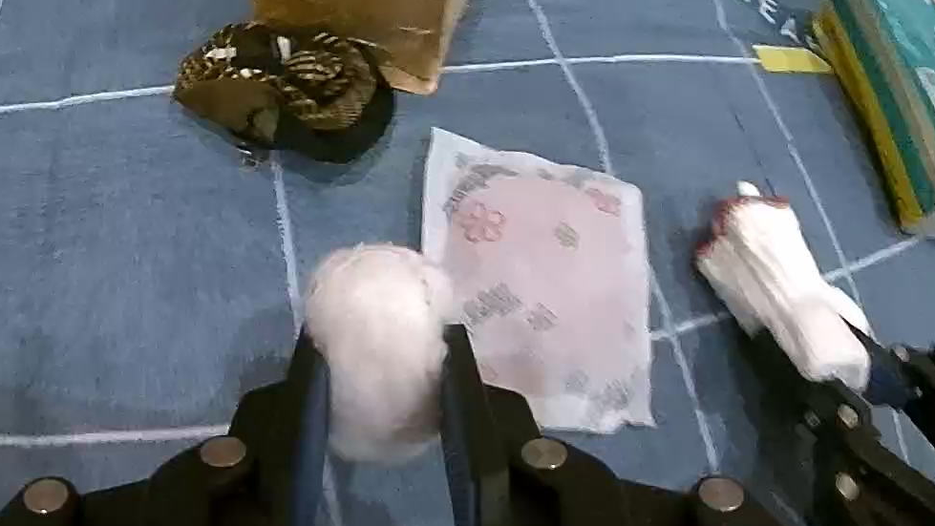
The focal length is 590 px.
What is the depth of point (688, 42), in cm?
26.7
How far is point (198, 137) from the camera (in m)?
0.203
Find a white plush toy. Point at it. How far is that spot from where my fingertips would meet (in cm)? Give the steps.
Where the fingertips would meet: pixel (380, 334), depth: about 13.1 cm
White plush toy: pixel (378, 305), depth: about 11.3 cm
Ahead = object depth - fingertip depth = 11.3 - 13.1 = -1.8 cm
Right of the fingertips: about 0.0 cm
Down from the fingertips: about -1.1 cm
Total distance = sqrt(ahead^2 + right^2 + down^2) = sqrt((-1.8)^2 + 0.0^2 + (-1.1)^2) = 2.1 cm
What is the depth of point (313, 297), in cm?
11.9
